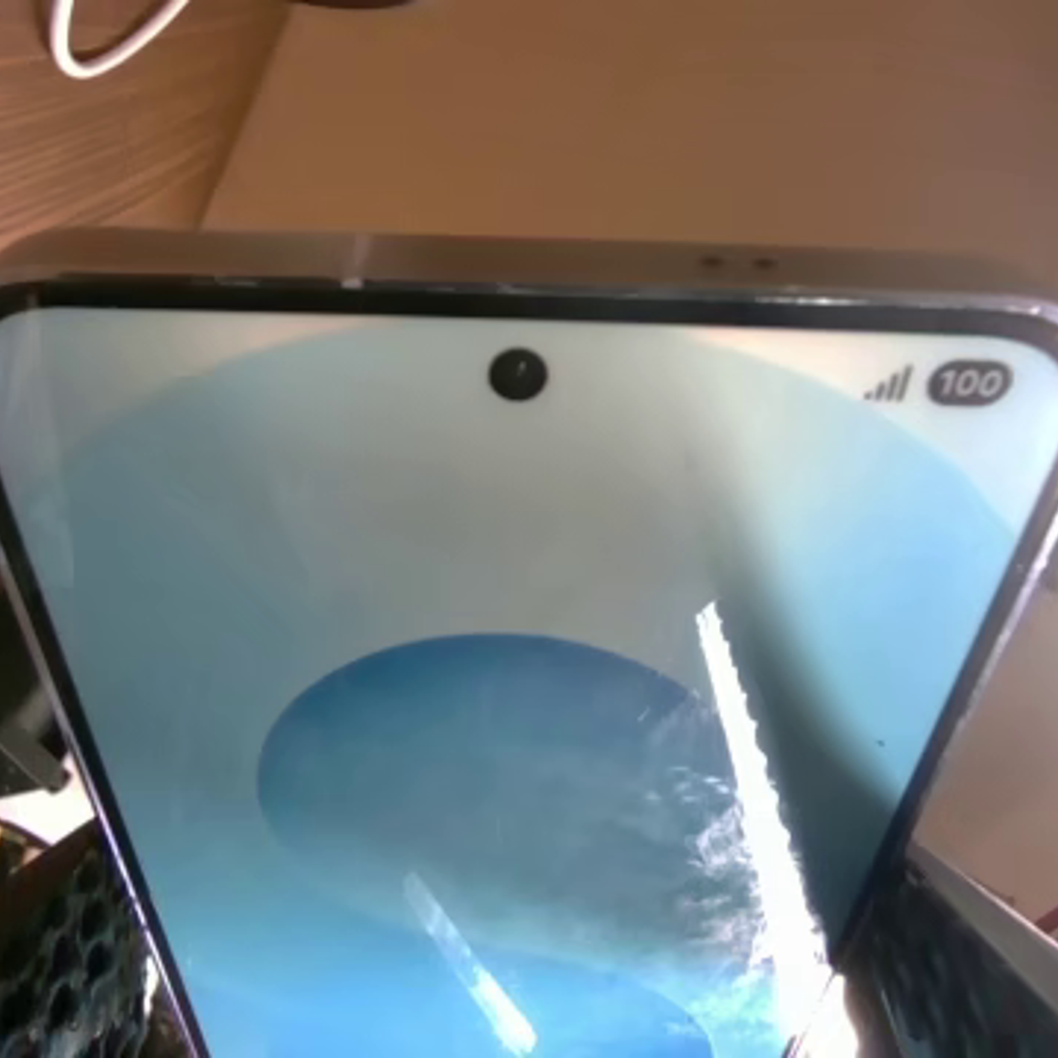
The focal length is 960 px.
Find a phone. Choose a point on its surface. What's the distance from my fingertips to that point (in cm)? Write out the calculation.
Where the fingertips would meet: at (488, 868), depth: about 9.5 cm
Phone: at (527, 539), depth: about 6.7 cm
Ahead = object depth - fingertip depth = 6.7 - 9.5 = -2.8 cm
Right of the fingertips: about 0.3 cm
Down from the fingertips: about -3.3 cm
Total distance = sqrt(ahead^2 + right^2 + down^2) = sqrt((-2.8)^2 + 0.3^2 + (-3.3)^2) = 4.3 cm
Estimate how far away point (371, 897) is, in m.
0.087
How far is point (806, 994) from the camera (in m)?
0.094
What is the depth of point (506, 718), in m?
0.076
